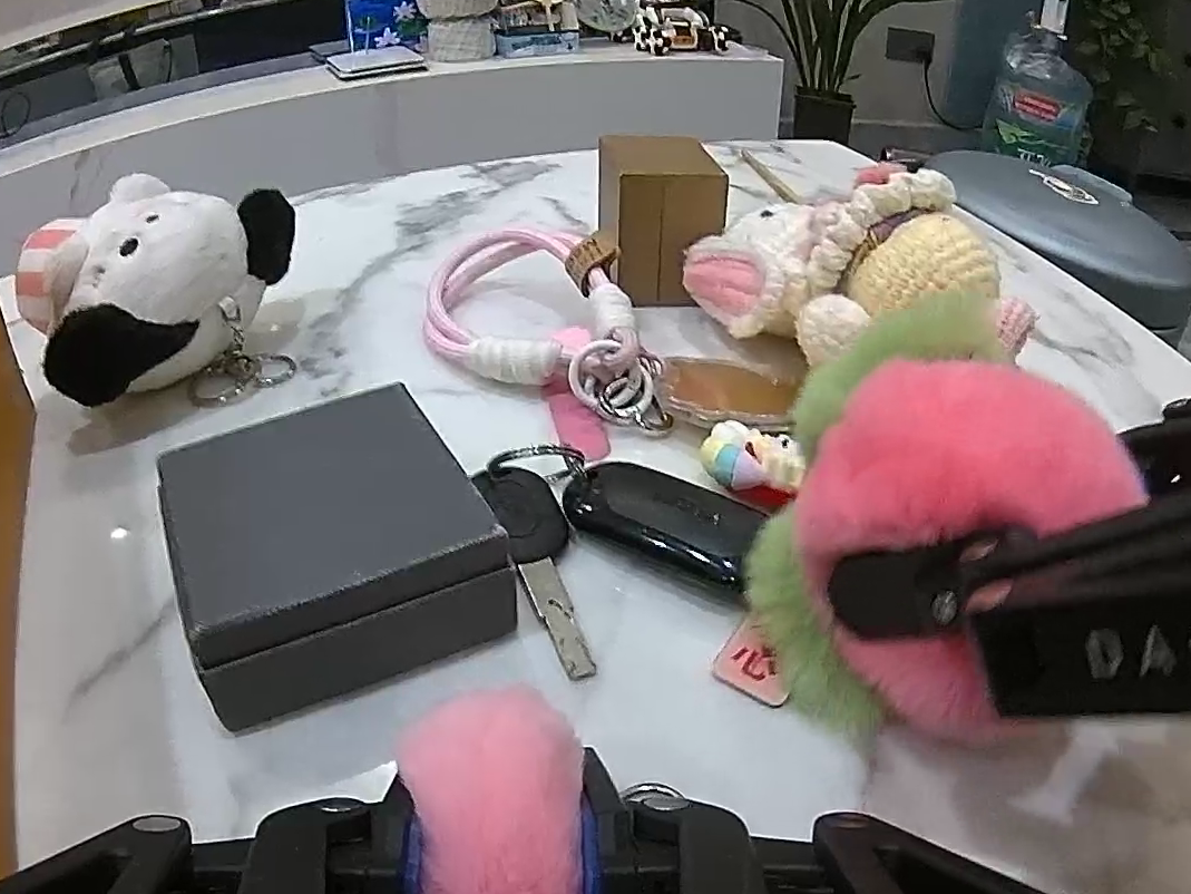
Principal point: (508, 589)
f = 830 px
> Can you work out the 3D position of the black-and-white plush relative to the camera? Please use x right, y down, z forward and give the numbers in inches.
(-4.6, -3.8, 10.0)
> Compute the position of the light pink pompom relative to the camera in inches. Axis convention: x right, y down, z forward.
(-0.1, 1.3, 4.4)
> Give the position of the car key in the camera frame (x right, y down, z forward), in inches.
(1.6, -0.5, 8.3)
